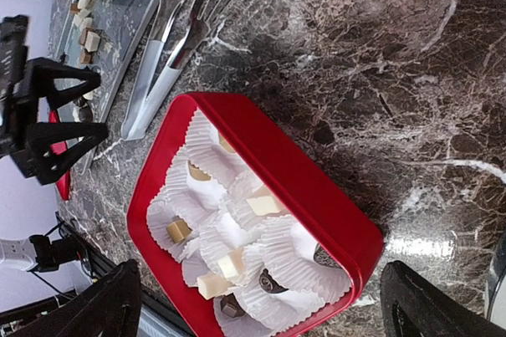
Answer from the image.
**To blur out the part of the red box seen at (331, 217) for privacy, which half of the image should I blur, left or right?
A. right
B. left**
A.

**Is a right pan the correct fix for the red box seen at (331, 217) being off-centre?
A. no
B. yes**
B.

